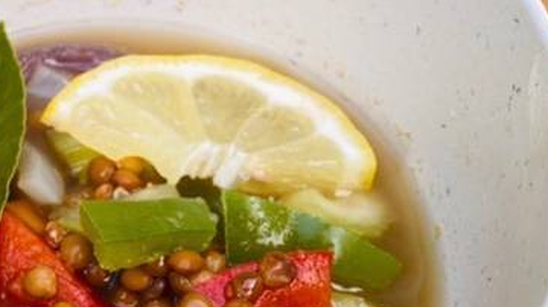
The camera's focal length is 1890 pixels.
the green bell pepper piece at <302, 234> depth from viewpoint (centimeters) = 31
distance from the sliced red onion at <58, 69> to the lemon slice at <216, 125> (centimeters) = 4
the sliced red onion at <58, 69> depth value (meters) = 0.35
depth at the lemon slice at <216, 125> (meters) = 0.33
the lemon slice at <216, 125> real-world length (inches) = 2
